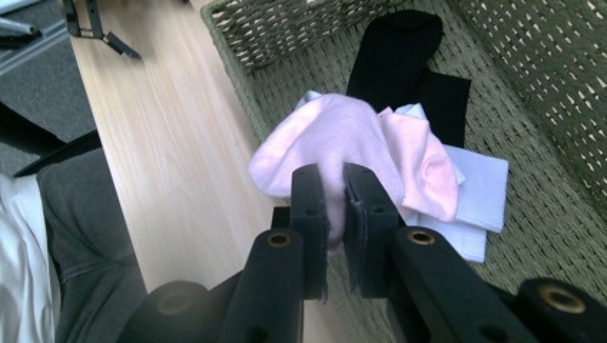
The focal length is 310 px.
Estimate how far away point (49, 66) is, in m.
1.213
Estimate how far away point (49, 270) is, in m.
0.394
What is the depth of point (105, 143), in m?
0.368
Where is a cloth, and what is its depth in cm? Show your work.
Pixel: (392, 82)
Edge pixels: (358, 52), (469, 89)
Apparent size = √((469 − 358)² + (89 − 52)²) = 117 px
Real size ≈ 12.0 cm
Distance = focal length × real size ÷ apparent size = 310 × 12.0 ÷ 117 = 31.8 cm
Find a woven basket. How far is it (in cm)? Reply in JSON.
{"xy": [287, 40], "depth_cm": 32.2}
